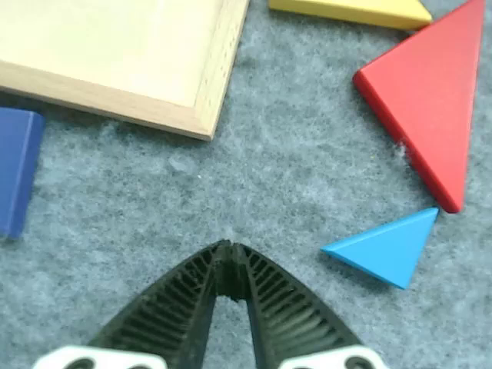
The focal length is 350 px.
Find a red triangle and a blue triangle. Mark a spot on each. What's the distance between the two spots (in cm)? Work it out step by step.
Red triangle: at (417, 88), depth ~ 14.0 cm
Blue triangle: at (387, 251), depth ~ 12.8 cm
Offset in the image plane ~ 6.6 cm
Depth offset = 14.0 - 12.8 = 1.2 cm
Straight-line distance = sqrt(offset in the image plane**2 + depth offset**2) = sqrt(6.6**2 + 1.2**2) = 6.7 cm
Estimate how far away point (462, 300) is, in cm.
13.7
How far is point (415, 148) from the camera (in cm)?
13.6
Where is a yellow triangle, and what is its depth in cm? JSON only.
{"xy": [403, 14], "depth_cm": 14.4}
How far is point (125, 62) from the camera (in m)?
0.14
